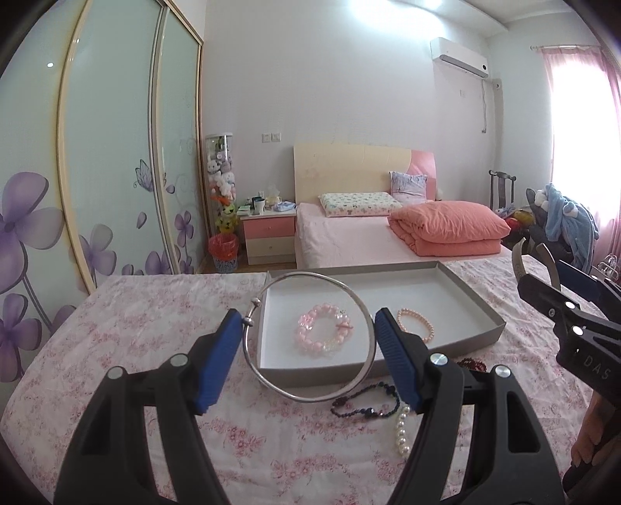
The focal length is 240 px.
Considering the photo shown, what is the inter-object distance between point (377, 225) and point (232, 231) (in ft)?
4.089

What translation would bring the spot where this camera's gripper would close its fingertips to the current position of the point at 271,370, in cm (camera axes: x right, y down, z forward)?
(-3.6, 7.7, 7.7)

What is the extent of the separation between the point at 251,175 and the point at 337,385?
2.155 meters

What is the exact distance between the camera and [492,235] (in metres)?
1.117

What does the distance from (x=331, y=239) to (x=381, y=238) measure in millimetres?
316

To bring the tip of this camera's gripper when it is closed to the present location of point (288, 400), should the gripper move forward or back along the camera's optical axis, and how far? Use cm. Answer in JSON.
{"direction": "forward", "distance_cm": 7.7}

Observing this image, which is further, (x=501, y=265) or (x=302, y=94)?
(x=302, y=94)

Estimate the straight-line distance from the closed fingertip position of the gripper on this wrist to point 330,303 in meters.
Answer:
0.237

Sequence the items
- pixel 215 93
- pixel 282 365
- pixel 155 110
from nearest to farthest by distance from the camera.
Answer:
pixel 282 365
pixel 155 110
pixel 215 93

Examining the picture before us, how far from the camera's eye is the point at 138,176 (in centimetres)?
103.1

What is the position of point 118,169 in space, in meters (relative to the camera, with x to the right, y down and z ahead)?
(-0.941, -0.415, 0.835)

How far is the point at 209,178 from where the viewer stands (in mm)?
1883

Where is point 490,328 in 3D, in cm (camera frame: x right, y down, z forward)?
(26.2, 10.8, 26.2)

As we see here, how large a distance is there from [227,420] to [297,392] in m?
0.079

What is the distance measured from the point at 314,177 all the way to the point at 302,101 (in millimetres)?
749

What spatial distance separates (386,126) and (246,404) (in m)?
2.464

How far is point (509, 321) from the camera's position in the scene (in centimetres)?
27.6

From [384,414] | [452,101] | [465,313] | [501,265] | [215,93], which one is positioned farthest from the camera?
[452,101]

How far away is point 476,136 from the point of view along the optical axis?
6.987ft

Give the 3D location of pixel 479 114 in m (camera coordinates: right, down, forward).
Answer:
(2.107, -1.732, 2.009)

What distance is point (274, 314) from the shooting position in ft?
1.108

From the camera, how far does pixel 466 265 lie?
463mm

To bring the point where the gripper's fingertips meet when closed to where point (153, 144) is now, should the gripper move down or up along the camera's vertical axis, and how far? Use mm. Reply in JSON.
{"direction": "up", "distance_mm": 703}

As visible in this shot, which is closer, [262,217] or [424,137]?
[262,217]

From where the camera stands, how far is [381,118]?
6.583 ft

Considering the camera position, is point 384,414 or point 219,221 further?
point 219,221

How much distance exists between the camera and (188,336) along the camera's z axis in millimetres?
287
